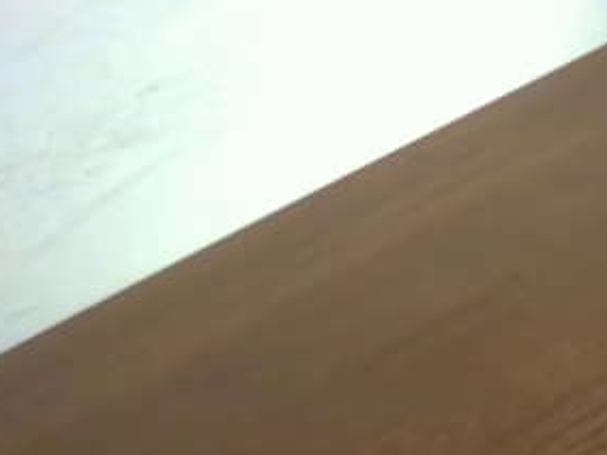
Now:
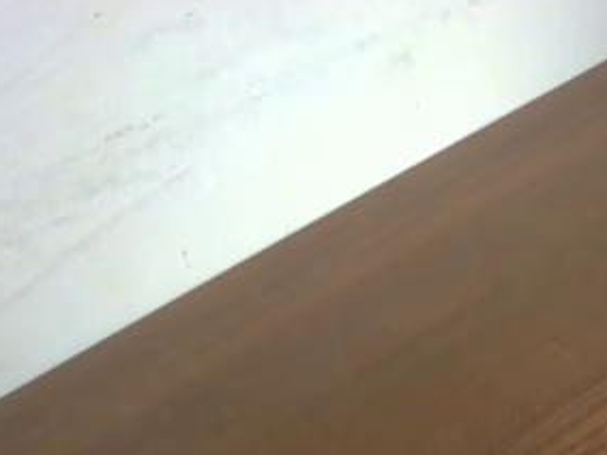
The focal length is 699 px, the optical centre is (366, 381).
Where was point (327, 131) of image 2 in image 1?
[354, 93]
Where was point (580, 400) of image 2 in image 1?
[585, 399]
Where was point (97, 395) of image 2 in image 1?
[125, 347]
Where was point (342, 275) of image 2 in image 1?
[363, 245]
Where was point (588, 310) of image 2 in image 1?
[598, 309]
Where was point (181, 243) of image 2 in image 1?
[206, 198]
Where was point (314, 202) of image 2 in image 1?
[336, 163]
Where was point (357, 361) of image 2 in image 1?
[378, 338]
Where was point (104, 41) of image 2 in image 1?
out of view
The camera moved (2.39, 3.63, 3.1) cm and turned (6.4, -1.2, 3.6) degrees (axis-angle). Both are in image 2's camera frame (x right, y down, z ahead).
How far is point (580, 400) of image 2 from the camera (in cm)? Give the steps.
Match in image 1: (585, 399)
Lens distortion: small
Corrected for the turn = (585, 399) rotated by (-6.4, 1.2, -3.6) degrees = (606, 463)
Shift in y = 463 − 400 = 63 px
Pixels from centre = 463 − 381 = 82 px
Depth = (focal length × move down − pixels from centre × move ahead) / shift = (699 × 3.63 − 82 × 3.1) / 63 = (2537.37 − 254.2) / 63 = 2283.17 / 63 = 36.2 cm
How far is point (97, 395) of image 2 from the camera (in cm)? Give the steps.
Match in image 1: (125, 347)
Lens distortion: small
Corrected for the turn = (125, 347) rotated by (-6.4, 1.2, -3.6) degrees = (142, 440)
Shift in x = 142 − 97 = 45 px
Pixels from centre = 142 − 366 = -224 px
Depth = (focal length × move right − pixels from centre × move ahead) / shift = (699 × 2.39 − (-224) × 3.1) / 45 = (1670.61 − (-694.4)) / 45 = 2365.01 / 45 = 52.6 cm
